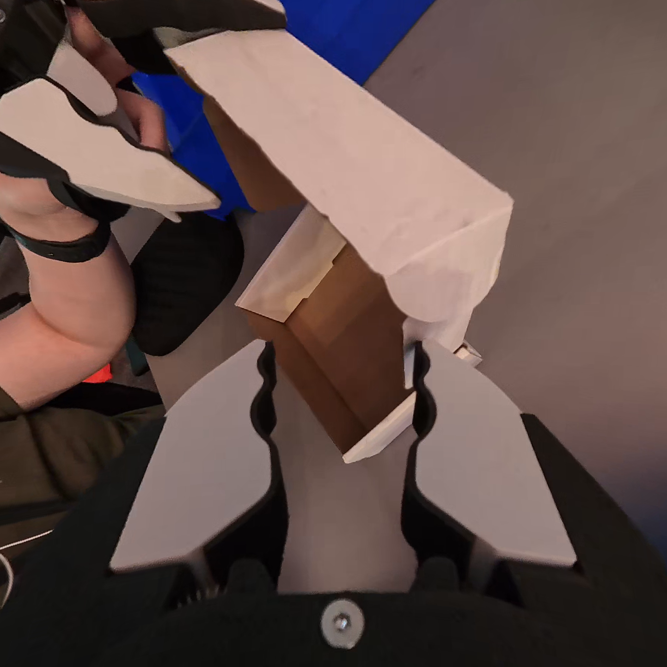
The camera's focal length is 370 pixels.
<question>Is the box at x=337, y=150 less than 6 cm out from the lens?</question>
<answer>no</answer>
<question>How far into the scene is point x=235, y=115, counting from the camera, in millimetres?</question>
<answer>about 150 mm</answer>
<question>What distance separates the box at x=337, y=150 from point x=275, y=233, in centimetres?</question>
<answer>about 24.2 cm</answer>
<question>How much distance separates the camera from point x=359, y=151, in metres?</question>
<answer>about 0.129 m</answer>
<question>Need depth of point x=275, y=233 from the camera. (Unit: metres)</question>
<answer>about 0.365 m</answer>
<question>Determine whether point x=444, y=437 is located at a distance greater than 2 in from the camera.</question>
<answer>yes</answer>
